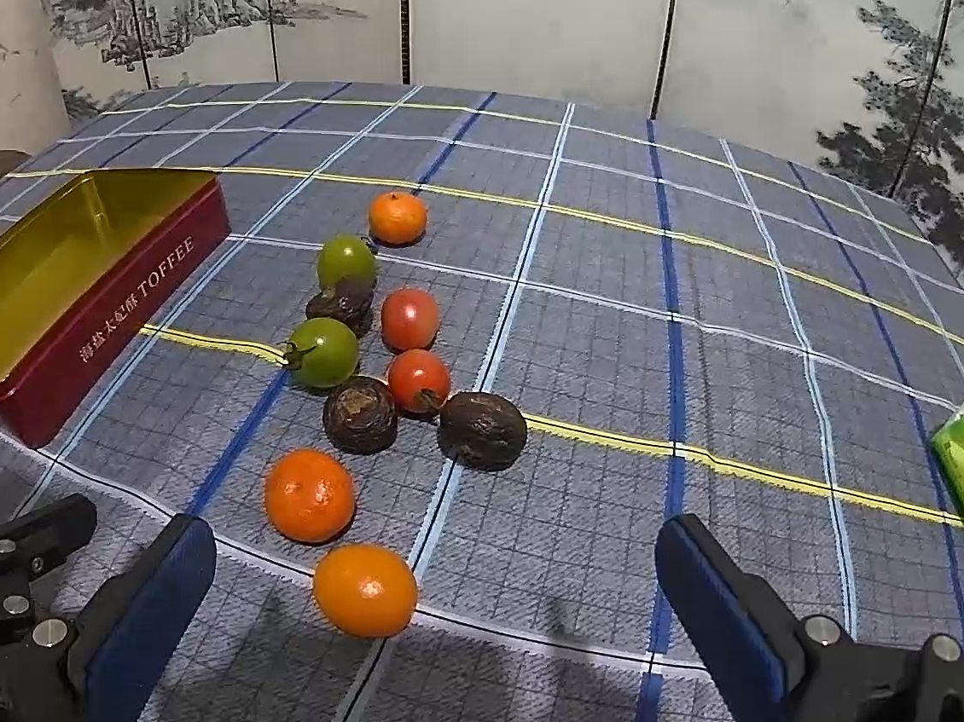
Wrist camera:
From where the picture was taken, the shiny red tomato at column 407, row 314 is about 27.3 centimetres away.
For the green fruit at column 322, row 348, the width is 3.7 centimetres.
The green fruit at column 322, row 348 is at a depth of 24.8 centimetres.
